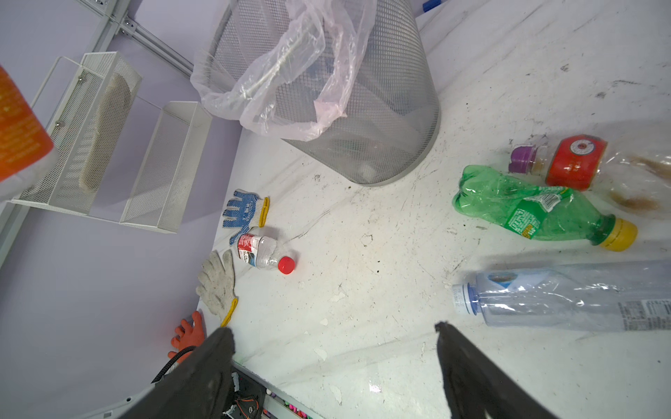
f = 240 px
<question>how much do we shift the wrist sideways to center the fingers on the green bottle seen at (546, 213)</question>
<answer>8.9 inches to the right</answer>
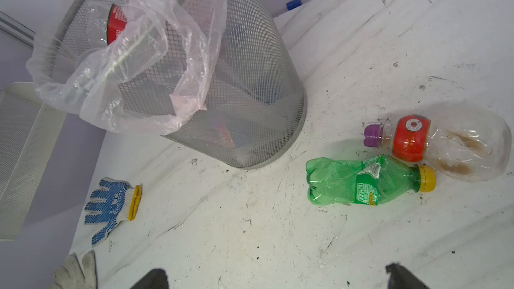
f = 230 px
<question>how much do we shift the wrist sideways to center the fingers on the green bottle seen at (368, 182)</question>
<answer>4.7 inches to the right</answer>
